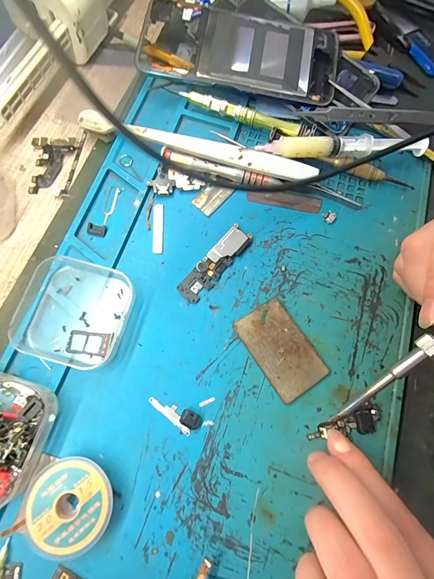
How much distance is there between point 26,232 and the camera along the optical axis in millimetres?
209

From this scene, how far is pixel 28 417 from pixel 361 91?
0.34 meters

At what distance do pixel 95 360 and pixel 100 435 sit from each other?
4.4 cm

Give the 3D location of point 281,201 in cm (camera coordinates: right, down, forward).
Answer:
(5.0, -6.8, 21.8)

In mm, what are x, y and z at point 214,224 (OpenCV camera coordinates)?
(-2, -48, 211)

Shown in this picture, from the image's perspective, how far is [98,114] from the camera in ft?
0.70

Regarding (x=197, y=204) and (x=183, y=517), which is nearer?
(x=183, y=517)

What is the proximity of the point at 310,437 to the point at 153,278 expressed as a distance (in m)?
0.14

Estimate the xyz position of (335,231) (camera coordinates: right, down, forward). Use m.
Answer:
(0.089, -0.043, 0.212)

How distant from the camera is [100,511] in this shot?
15.1 centimetres

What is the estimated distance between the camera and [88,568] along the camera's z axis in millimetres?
153

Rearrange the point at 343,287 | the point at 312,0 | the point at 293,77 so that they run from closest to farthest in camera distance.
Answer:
the point at 343,287 → the point at 293,77 → the point at 312,0

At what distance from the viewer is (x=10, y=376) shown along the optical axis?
0.17m

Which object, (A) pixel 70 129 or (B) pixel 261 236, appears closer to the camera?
(B) pixel 261 236

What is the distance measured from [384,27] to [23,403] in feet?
1.38

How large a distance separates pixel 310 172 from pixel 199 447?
201mm

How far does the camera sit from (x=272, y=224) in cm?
21.3

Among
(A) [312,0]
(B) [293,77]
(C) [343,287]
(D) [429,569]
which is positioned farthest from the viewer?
(A) [312,0]

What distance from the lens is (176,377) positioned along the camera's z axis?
182 mm

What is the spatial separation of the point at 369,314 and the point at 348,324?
1.7cm

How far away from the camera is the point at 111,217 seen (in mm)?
211

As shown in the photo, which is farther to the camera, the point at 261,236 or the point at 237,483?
the point at 261,236

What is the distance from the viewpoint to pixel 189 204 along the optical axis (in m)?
0.21
